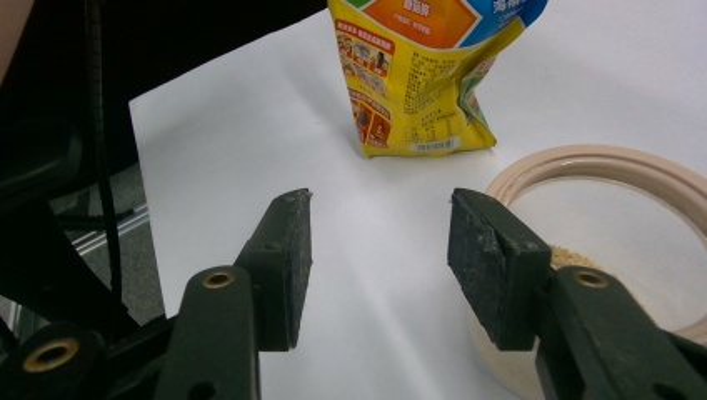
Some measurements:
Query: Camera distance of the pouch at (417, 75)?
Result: 19.9 centimeters
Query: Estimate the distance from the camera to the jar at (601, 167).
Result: 13.1 centimeters
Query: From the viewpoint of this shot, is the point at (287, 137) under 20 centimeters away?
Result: no
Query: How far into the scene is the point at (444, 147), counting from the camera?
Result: 25.0 centimeters
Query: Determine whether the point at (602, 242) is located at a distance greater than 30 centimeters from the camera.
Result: no
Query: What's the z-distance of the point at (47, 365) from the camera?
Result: 5.3 centimeters
